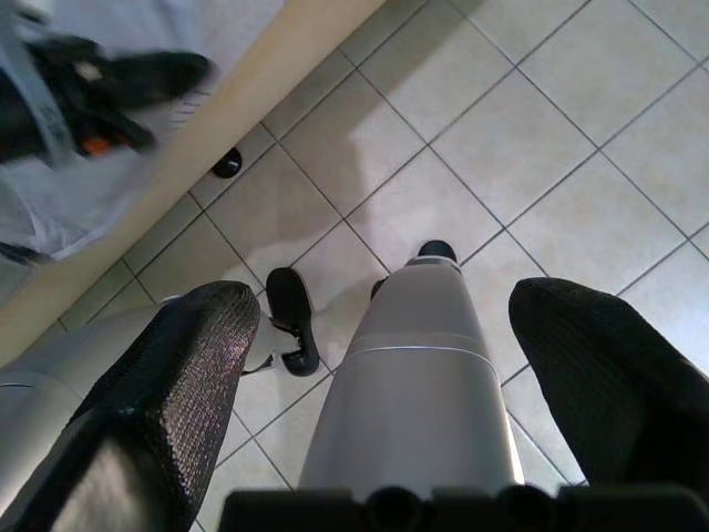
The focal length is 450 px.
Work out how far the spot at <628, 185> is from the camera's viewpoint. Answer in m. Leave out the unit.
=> 0.655
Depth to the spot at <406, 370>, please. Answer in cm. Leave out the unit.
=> 19.6
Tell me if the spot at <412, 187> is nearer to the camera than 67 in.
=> Yes
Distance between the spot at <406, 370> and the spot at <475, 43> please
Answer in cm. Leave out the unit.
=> 64.5
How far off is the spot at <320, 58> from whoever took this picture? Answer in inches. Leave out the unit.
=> 25.3
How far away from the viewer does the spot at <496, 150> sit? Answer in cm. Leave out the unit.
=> 68.6
